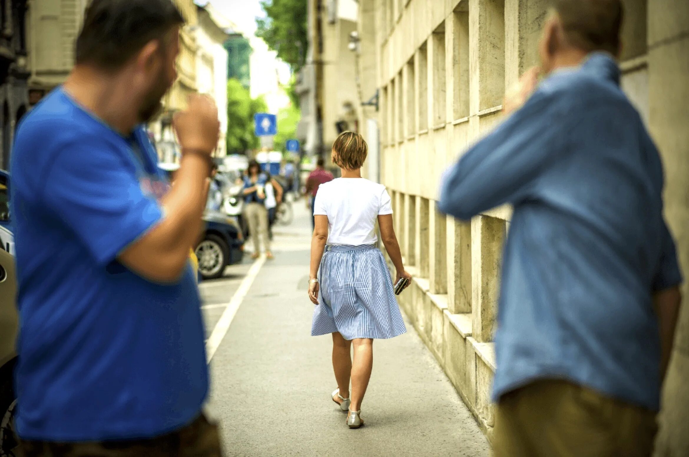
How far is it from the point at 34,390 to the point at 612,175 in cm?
132

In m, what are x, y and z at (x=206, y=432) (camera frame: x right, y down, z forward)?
(-0.32, 0.48, 2.36)

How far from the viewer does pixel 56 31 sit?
3456 cm

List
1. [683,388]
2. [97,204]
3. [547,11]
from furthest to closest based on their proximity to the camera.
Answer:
[547,11]
[683,388]
[97,204]

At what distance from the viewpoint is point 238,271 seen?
18.7 meters

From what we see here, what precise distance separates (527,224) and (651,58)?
1677 millimetres

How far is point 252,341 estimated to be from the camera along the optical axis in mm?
10328

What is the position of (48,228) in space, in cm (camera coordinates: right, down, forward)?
(-63, 0, 212)

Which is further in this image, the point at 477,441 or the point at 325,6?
the point at 325,6

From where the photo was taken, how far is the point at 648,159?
2201mm

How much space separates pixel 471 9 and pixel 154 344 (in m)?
6.02

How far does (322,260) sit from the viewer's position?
6.70m

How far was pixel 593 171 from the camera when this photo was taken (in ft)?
6.88

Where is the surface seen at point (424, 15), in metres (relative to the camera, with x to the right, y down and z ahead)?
(0.90, -2.40, 11.30)

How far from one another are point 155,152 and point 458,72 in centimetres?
659

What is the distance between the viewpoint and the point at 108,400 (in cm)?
212

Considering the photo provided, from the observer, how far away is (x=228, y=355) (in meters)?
9.51

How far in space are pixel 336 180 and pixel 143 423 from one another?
4581 millimetres

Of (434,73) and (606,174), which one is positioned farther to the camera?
(434,73)

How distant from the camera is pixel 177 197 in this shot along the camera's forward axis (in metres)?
2.10

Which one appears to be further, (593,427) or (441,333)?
(441,333)

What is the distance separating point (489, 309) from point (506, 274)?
4658 mm

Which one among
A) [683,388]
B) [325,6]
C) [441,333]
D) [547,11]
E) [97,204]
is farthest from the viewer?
[325,6]
